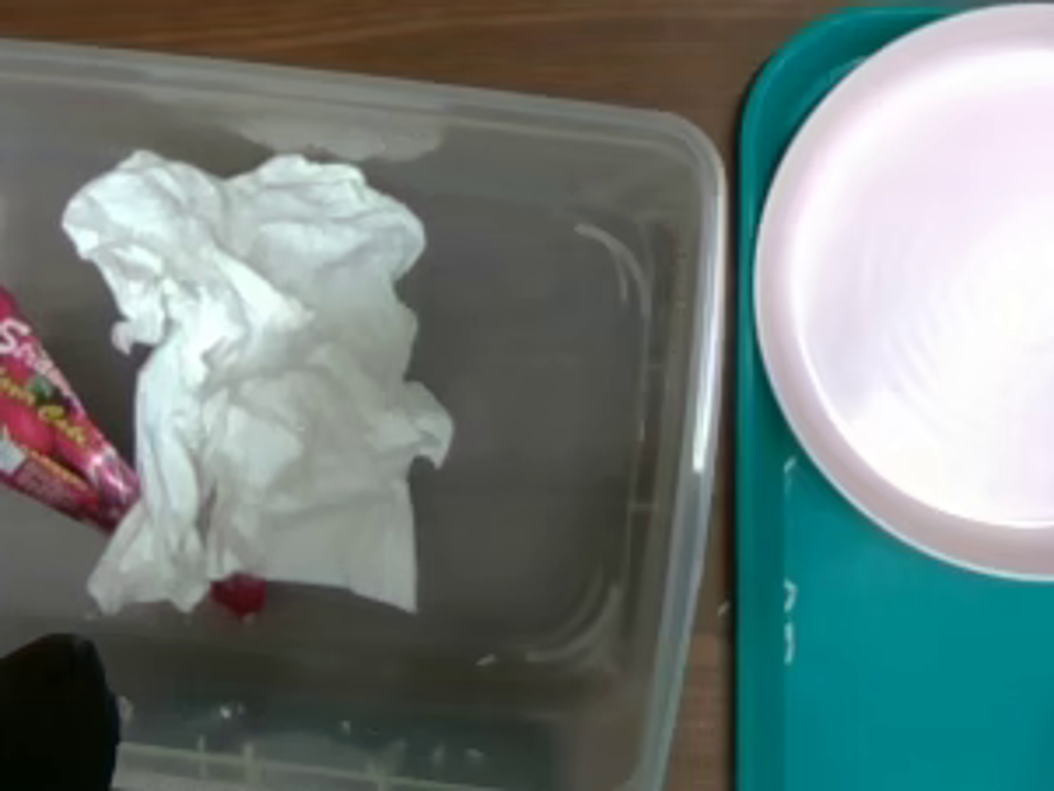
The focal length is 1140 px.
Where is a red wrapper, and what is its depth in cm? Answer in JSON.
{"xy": [1, 414], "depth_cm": 35.2}
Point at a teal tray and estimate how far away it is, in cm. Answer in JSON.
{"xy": [964, 701], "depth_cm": 37.3}
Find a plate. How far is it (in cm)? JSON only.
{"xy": [1052, 288], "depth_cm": 38.4}
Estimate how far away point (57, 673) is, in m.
0.09
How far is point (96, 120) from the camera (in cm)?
35.6
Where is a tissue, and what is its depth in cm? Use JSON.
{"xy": [250, 260], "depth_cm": 34.9}
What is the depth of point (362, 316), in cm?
36.6
